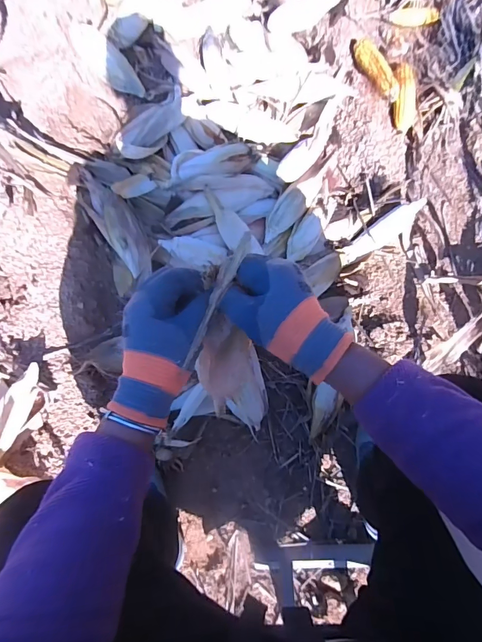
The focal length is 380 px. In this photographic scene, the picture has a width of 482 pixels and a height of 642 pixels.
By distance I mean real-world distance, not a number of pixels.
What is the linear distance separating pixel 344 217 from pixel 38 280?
2.135 ft

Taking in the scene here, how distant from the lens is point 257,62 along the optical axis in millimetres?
926

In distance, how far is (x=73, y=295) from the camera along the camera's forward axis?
77.2cm

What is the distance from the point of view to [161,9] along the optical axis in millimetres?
1008

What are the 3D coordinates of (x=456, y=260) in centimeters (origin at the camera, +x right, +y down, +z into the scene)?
(46.9, -13.1, 82.5)

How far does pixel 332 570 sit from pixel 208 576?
23.2 cm

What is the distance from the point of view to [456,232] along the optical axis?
835mm

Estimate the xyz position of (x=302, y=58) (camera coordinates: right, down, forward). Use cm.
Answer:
(15.0, -63.5, 93.9)

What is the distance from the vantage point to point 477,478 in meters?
0.27

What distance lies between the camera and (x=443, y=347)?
69.4 centimetres

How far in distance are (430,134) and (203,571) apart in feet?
3.42

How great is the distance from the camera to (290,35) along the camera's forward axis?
96.4cm

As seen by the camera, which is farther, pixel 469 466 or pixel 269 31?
pixel 269 31

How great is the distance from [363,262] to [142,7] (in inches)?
33.80

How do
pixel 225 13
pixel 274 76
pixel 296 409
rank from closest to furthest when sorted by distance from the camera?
pixel 296 409, pixel 274 76, pixel 225 13

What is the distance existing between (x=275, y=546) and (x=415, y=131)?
0.94 meters

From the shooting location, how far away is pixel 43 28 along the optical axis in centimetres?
95.8

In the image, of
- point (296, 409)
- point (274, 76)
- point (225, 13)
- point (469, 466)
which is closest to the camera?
point (469, 466)

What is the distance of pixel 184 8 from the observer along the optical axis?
102.7 centimetres

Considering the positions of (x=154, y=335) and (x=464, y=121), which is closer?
(x=154, y=335)

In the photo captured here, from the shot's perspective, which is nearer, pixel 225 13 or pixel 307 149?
pixel 307 149

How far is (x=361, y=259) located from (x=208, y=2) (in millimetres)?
837

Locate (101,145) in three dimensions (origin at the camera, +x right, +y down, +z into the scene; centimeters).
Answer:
(-32.3, -40.7, 91.4)
